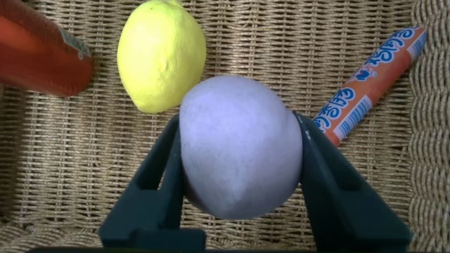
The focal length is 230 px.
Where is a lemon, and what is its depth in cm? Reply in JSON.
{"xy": [161, 57], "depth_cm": 15.7}
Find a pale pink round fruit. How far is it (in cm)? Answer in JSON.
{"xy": [239, 154], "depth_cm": 9.1}
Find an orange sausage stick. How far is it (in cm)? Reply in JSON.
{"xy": [369, 83], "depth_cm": 18.3}
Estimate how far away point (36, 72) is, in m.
0.163
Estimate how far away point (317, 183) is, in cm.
9.6
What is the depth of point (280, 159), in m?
0.098
